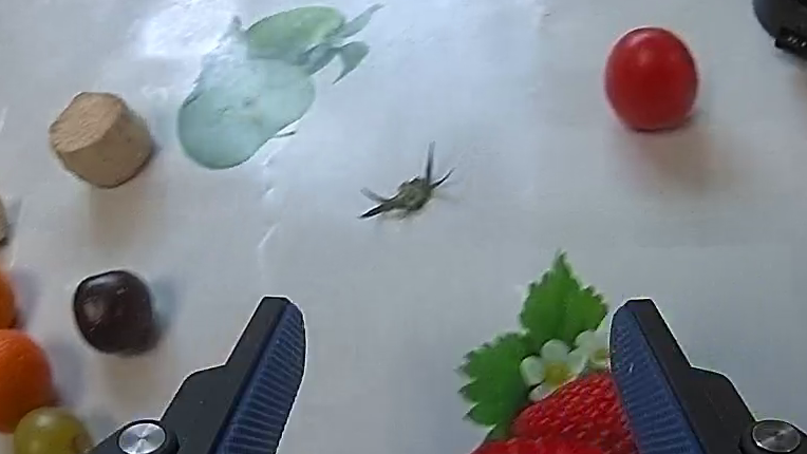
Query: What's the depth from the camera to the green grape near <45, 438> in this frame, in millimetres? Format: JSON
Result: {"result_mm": 149}
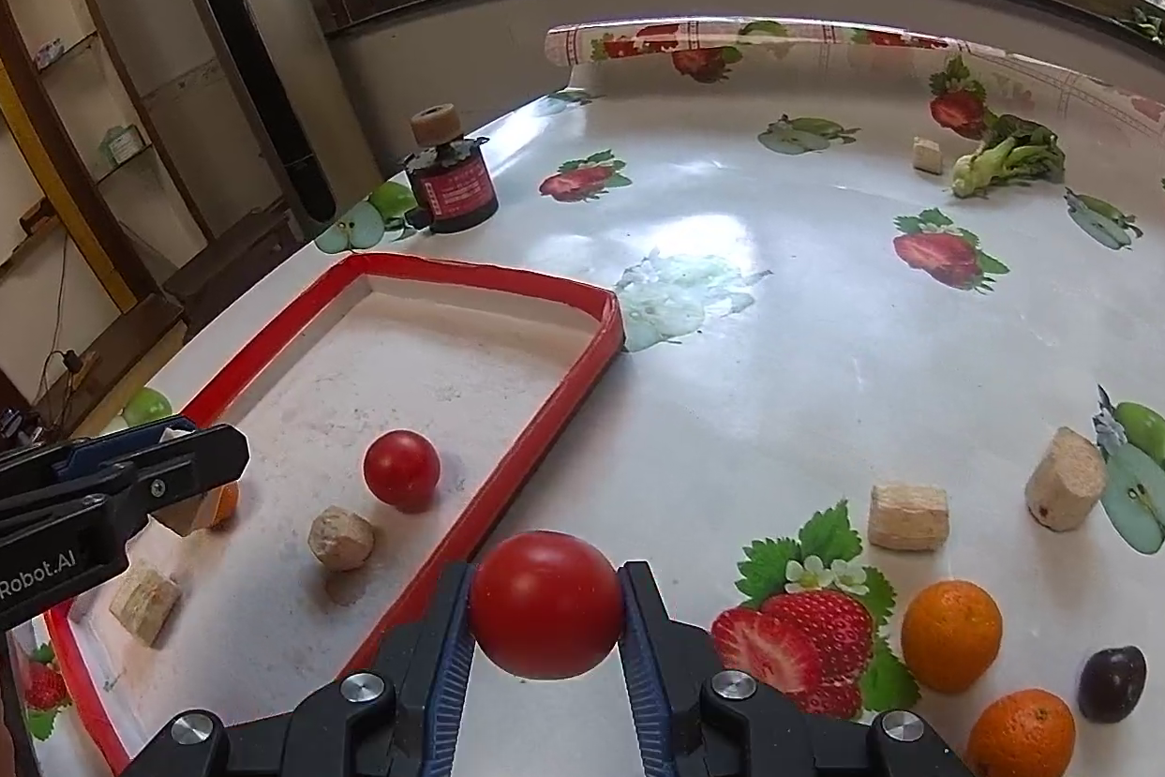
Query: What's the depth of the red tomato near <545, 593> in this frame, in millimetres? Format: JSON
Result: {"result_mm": 98}
